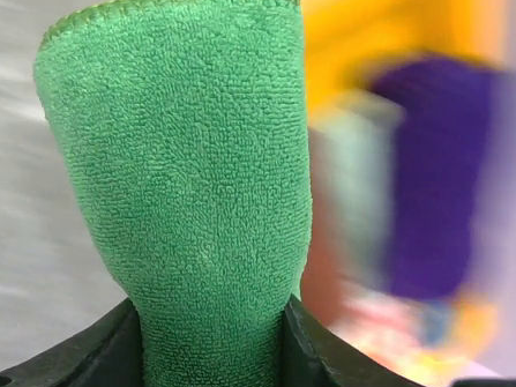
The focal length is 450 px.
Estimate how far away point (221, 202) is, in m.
0.105
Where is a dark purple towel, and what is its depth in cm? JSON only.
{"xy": [445, 92], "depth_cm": 25.9}
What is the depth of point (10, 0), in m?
0.214
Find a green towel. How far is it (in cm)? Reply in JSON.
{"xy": [172, 90], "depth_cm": 9.6}
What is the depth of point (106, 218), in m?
0.108
